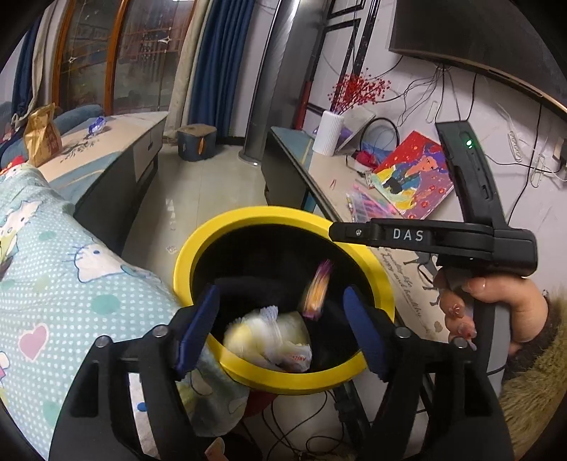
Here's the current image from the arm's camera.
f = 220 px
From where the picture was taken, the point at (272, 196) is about 1.104m away.
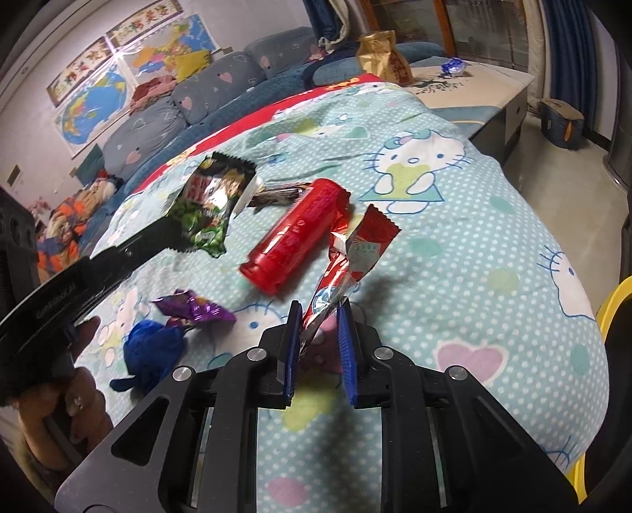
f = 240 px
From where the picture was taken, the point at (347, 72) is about 1.364m away.
